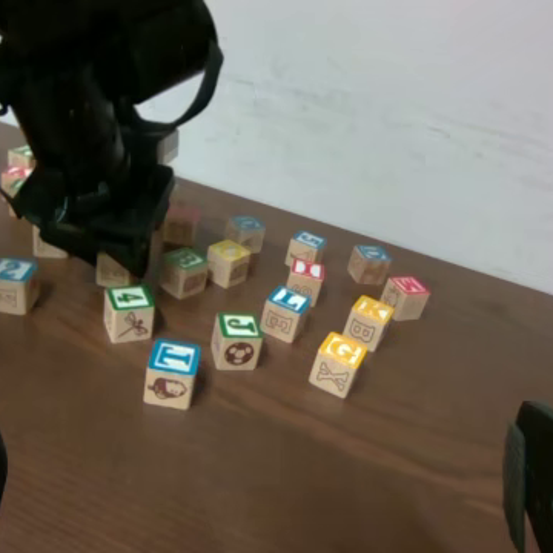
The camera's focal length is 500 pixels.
If this camera image were flipped horizontally once, which side of the blue-edged cube near (172, 363) would the yellow-faced cube near (340, 355) be on: right or left? Format: JSON
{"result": "left"}
After a 180-degree roll of the camera about its lens axis, is the yellow-faced cube near (340, 355) pictured to the left or right of the blue-edged cube near (172, 363)? Format: JSON
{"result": "left"}
